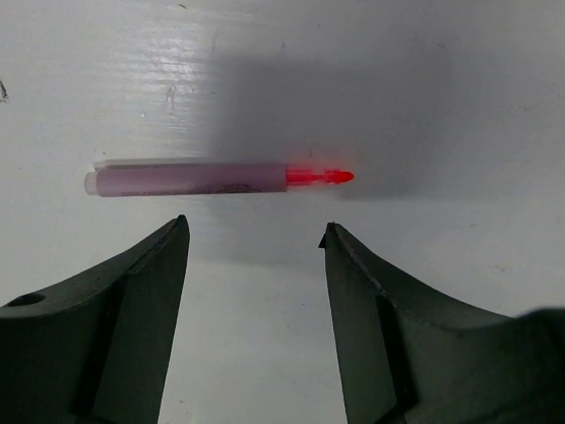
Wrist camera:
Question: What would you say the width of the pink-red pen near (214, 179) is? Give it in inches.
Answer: 0.5 inches

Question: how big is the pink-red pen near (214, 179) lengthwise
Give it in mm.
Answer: 108 millimetres

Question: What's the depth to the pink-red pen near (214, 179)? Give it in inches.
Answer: 6.1 inches

